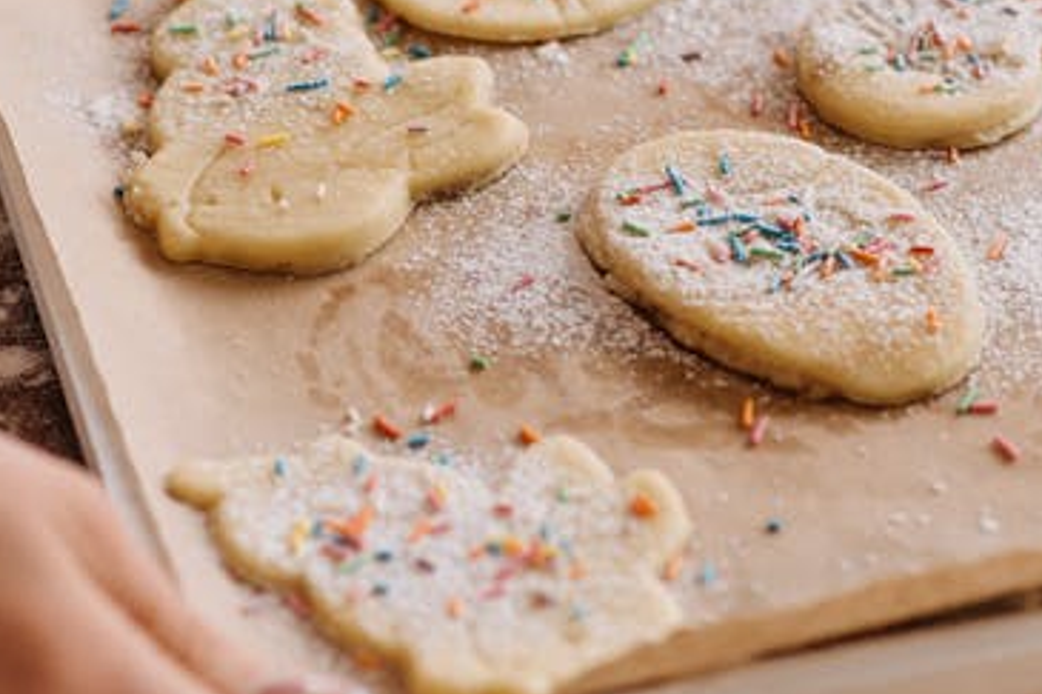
Q1. Q: distance between the sugar-dusted cookie located at x=455, y=561 and the point at x=395, y=504?
A1. 1.7 cm

Q2. What's the camera's distance to the sugar-dusted cookie located at x=455, y=561?
A2. 63.7 cm

Q3. Between the point at x=335, y=221 and the point at x=969, y=181, what's the distance?
A3. 11.4 cm

Q4. Depth to the point at x=969, y=181, please.
A4. 72.9 cm

Q5. From this vantage point, how far off is the point at x=335, y=221?
A5. 70.2 cm

Q6. Give me the depth of the point at x=421, y=558.
A6. 63.7 cm

